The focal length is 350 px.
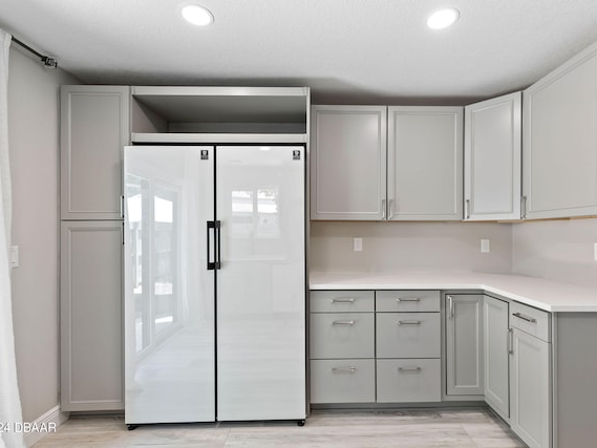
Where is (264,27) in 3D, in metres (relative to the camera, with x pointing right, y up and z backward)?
(-0.17, 1.02, -1.82)

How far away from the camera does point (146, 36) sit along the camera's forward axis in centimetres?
192

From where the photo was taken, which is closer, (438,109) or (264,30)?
(264,30)

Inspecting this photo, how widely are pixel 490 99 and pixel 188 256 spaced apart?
8.48 feet

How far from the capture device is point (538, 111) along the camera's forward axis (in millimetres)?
2241

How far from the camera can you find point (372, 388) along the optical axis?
2409mm

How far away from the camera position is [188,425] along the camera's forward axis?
234 cm

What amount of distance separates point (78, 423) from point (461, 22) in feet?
11.0

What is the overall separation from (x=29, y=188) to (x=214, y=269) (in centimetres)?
118

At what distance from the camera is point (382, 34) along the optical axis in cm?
186

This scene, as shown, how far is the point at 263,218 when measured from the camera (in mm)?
2251

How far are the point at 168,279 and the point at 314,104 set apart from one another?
5.73 feet

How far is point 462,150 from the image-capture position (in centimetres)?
275

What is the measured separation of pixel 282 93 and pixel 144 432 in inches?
94.7

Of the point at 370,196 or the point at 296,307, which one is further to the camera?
the point at 370,196

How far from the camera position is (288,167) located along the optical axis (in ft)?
7.39

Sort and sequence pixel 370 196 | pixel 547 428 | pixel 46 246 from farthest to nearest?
pixel 370 196
pixel 46 246
pixel 547 428

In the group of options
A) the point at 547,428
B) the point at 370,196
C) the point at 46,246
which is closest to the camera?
the point at 547,428

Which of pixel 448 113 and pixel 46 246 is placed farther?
pixel 448 113

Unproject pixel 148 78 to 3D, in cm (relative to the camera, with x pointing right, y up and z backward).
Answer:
(-103, 101, -244)

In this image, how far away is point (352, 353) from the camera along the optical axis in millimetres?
2407

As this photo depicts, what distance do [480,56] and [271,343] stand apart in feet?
7.25

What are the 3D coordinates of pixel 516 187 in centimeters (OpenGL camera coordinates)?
(155, 26, -244)
